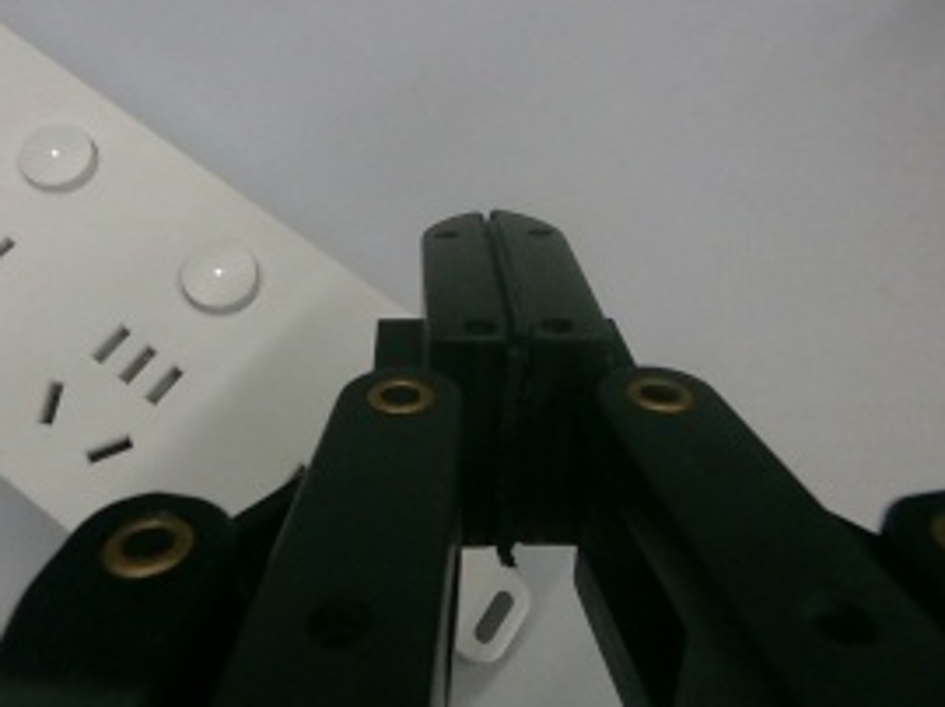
I'd like the distance from the camera to the power strip. A rough figure will do.
=> Roughly 6 inches
check: width of the round white button seen at (57,155) < 1 inch?
=> Yes
